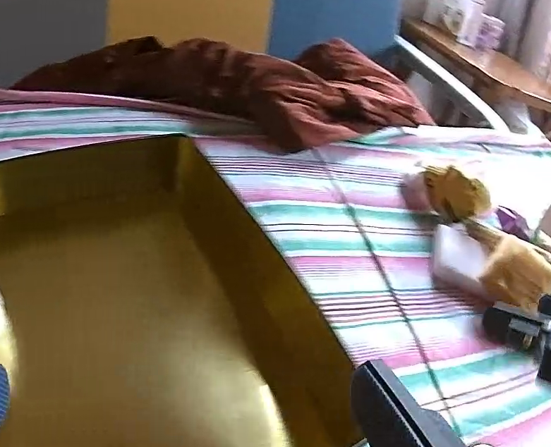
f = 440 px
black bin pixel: black bin not visible
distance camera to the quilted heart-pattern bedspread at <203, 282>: can't see any quilted heart-pattern bedspread
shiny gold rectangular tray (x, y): <110, 292>
